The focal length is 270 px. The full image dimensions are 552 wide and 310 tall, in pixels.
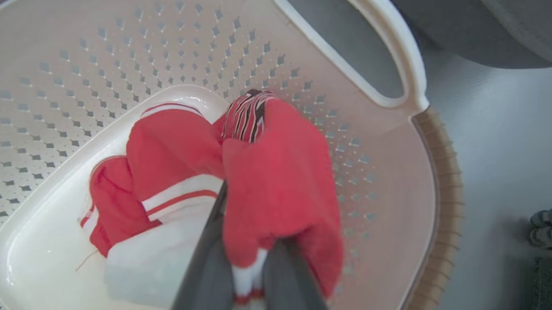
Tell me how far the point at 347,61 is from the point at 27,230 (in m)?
0.269

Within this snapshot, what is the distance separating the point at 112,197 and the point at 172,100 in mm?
102

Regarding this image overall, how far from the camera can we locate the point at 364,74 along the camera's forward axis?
0.147 meters

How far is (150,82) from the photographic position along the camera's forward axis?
0.703ft

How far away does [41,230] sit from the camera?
19.4 centimetres

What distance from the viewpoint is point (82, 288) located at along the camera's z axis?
7.70 inches

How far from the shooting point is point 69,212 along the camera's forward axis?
20.2 centimetres

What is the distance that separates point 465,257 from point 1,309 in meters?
0.466

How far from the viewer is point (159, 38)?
18.2 cm

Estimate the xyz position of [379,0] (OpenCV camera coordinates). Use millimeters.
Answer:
(45, -68, 119)

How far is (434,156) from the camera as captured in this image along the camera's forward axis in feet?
0.449

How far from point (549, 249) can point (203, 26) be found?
0.472 meters

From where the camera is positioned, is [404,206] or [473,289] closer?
[404,206]

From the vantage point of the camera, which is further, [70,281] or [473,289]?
[473,289]

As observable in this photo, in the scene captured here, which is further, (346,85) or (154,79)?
(154,79)

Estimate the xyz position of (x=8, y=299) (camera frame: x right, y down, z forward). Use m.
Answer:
(-0.203, 0.111, 0.172)

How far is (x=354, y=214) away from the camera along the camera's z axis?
0.174 m
